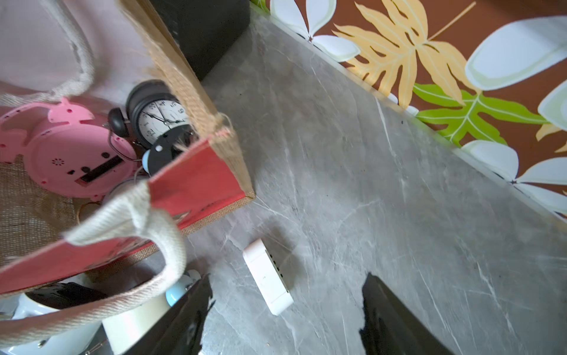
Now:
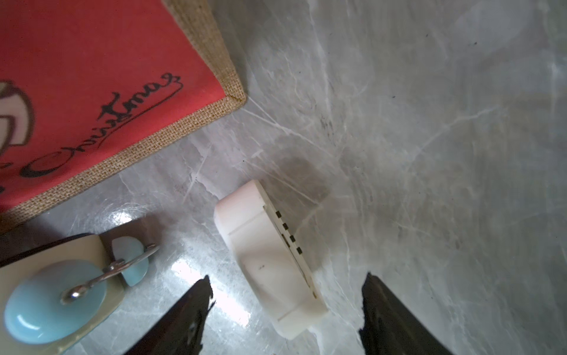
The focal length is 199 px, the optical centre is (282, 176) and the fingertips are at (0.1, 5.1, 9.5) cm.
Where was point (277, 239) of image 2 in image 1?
[271, 266]
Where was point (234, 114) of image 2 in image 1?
[249, 204]
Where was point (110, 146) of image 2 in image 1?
[187, 222]
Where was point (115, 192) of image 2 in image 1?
[185, 245]
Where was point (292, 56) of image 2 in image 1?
[277, 176]
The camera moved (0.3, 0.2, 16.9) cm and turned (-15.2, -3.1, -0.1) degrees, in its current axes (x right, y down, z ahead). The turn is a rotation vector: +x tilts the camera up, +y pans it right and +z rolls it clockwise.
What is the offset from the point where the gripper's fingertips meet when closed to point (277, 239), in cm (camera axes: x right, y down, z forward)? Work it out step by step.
In image 1: (271, 266)
Lens distortion: small, but non-square pixels can throw off triangulation
Depth ~ 11.2 cm
Right of the camera ~ -0.2 cm
Down from the camera ~ 3.3 cm
From the fingertips = (right, down, depth) - fingertips = (-0.2, 3.3, 11.2) - (0.1, 5.1, 9.5) = (-0.3, -1.8, 1.7) cm
Would the fingertips close on that exact spot? no
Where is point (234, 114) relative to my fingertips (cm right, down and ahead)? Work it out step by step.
In image 1: (249, 204)
Lens distortion: small, but non-square pixels can throw off triangulation
Depth ~ 16.6 cm
Right of the camera ~ -4.0 cm
Down from the camera ~ -4.9 cm
From the fingertips = (right, down, depth) - fingertips = (-4.0, -4.9, 16.6) - (0.1, 5.1, 9.5) = (-4.1, -10.0, 7.1) cm
Would the fingertips close on that exact spot? no
